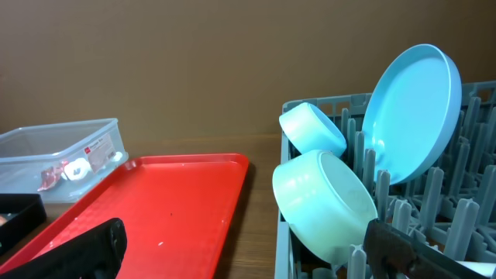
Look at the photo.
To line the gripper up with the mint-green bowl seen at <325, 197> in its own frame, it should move 6.8 cm to the right and 6.4 cm down.
